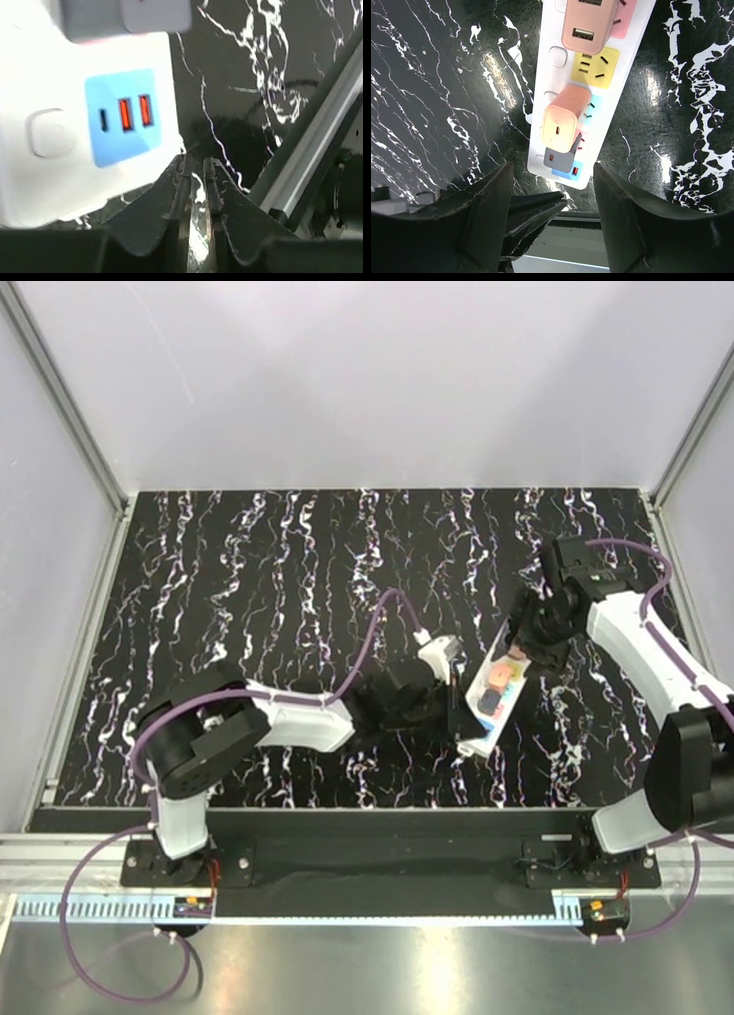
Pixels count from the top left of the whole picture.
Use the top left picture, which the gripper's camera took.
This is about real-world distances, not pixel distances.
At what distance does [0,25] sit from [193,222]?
152 mm

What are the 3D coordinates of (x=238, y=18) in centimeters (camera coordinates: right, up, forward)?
(3.6, 7.4, 25.2)

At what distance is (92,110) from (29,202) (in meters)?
0.037

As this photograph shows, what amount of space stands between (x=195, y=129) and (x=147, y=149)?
6.8 centimetres

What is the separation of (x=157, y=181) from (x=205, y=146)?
12.6 cm

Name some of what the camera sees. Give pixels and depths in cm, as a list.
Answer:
- aluminium rail (335,123): 35.7 cm

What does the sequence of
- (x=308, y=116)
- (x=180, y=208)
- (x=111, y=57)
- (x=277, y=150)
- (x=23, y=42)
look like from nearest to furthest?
(x=180, y=208) → (x=23, y=42) → (x=111, y=57) → (x=277, y=150) → (x=308, y=116)

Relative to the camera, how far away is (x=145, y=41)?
16.4 cm

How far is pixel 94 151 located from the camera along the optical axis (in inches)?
5.95

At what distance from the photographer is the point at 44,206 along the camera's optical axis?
14.0 centimetres

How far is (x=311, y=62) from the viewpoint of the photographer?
1.048 feet

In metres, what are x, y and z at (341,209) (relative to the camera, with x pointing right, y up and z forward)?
(0.130, -0.059, 0.327)

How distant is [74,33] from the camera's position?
136 mm

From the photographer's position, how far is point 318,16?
1.057ft

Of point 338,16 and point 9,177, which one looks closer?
point 9,177

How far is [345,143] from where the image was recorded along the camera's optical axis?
35.2 centimetres

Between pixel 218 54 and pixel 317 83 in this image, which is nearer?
pixel 218 54

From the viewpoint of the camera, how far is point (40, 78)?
5.31 inches
